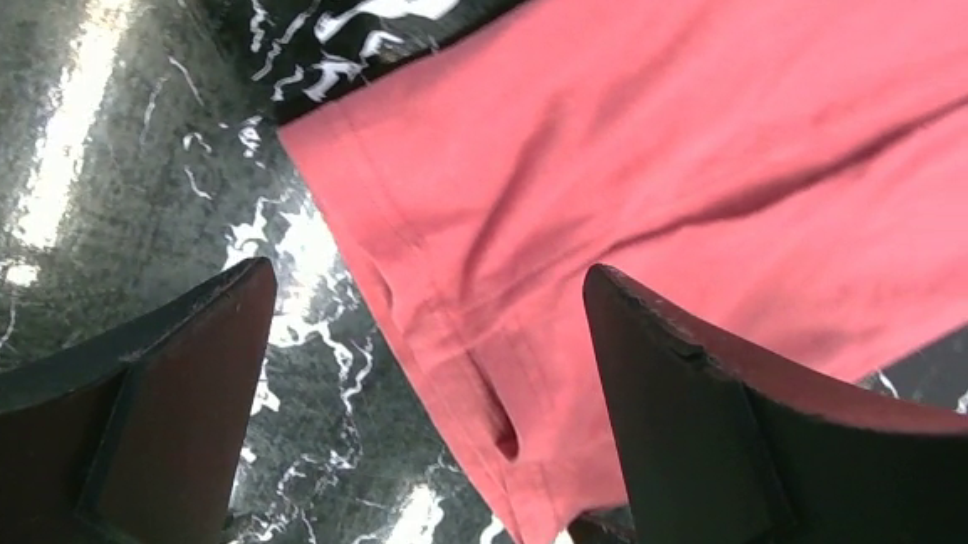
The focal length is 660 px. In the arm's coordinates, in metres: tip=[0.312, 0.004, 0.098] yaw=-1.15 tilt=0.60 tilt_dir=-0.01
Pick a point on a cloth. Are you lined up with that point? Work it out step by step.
Cloth: pixel (727, 116)
Going straight down, the gripper lands at: (370, 179)
Offset right in the image ≈ 0.142 m
Offset up in the image ≈ 0.013 m
Image right, in the arm's axes = (cos(yaw), sin(yaw)) = (cos(-1.15), sin(-1.15)) = (0.408, -0.913)
Image up, in the arm's axes = (-sin(yaw), cos(yaw)) = (0.913, 0.408)
Move = offset right · image right + offset up · image up = 0.142 · (0.408, -0.913) + 0.013 · (0.913, 0.408) = (0.070, -0.124) m
Target = tip + move = (0.312, 0.004) + (0.070, -0.124) = (0.382, -0.120) m
Distance to move = √(0.070² + (-0.124)²) = 0.142 m
Lined up (within 0.02 m)? 0.142 ≥ 0.02, so no
